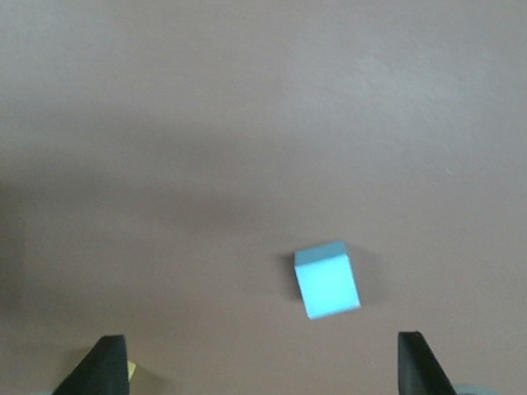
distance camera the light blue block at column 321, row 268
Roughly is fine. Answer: Roughly 502 mm.
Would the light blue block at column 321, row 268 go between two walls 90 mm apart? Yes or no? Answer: Yes.
